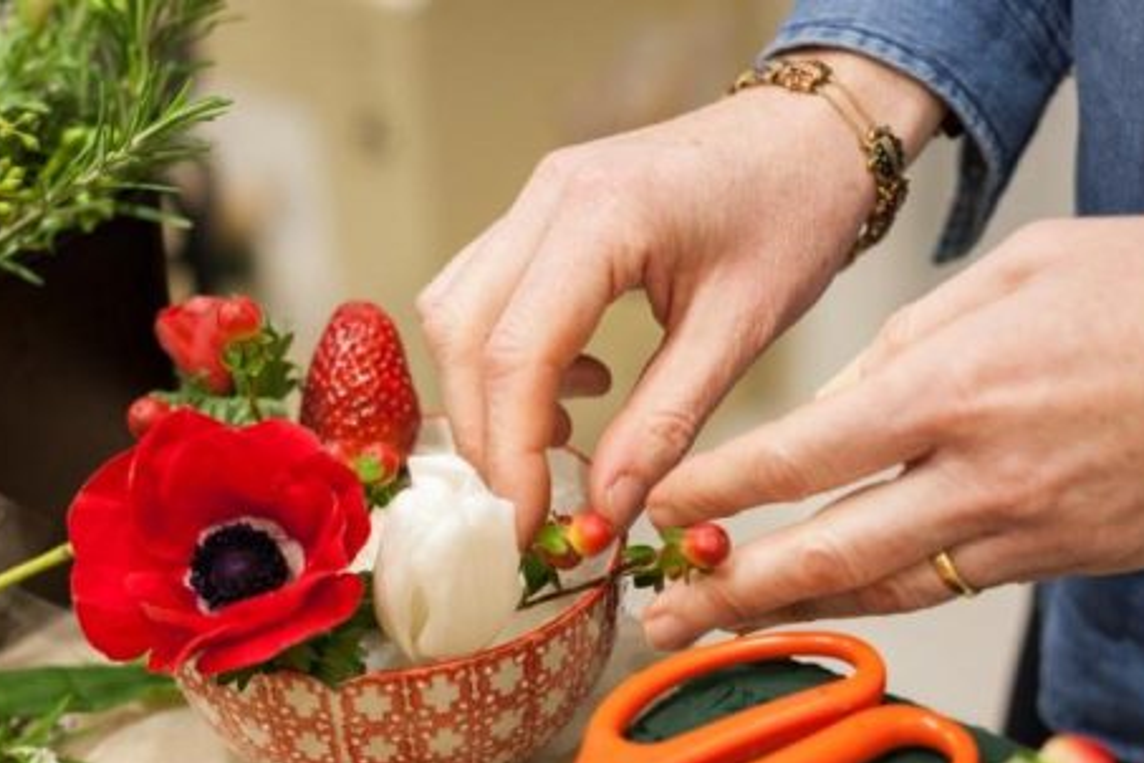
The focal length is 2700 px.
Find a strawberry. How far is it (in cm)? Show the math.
Location: (362, 385)
Edge pixels: (349, 304), (369, 445)
Apparent size = sqrt((369 - 349)**2 + (445 - 304)**2) = 142 px
Actual size ~ 4.1 cm
Depth = focal length * actual size / apparent size = 2700 * 4.1 / 142 = 78.0 cm
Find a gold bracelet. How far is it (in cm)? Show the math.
Location: (859, 125)
Edge pixels: (784, 59), (897, 213)
Apparent size = sqrt((897 - 784)**2 + (213 - 59)**2) = 191 px
Actual size ~ 5.9 cm
Depth = focal length * actual size / apparent size = 2700 * 5.9 / 191 = 83.4 cm
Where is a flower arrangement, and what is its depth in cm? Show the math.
Location: (311, 514)
Edge pixels: (89, 483), (715, 564)
Apparent size = sqrt((715 - 89)**2 + (564 - 483)**2) = 631 px
Actual size ~ 16.4 cm
Depth = focal length * actual size / apparent size = 2700 * 16.4 / 631 = 70.2 cm
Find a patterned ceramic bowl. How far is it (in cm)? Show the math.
Location: (417, 716)
Edge pixels: (236, 751), (599, 670)
Apparent size = sqrt((599 - 236)**2 + (751 - 670)**2) = 372 px
Actual size ~ 10.1 cm
Depth = focal length * actual size / apparent size = 2700 * 10.1 / 372 = 73.3 cm
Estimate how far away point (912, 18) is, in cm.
84.7
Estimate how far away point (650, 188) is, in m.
0.79
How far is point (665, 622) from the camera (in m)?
0.74
